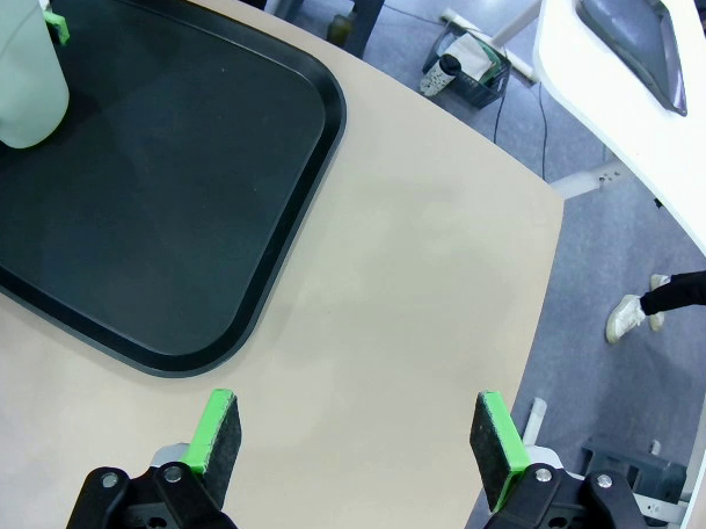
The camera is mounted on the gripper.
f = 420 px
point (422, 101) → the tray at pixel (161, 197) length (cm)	23.7
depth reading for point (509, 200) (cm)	37.4
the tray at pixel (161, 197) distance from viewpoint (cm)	27.0
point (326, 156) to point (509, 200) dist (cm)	18.3
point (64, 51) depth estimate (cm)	25.4
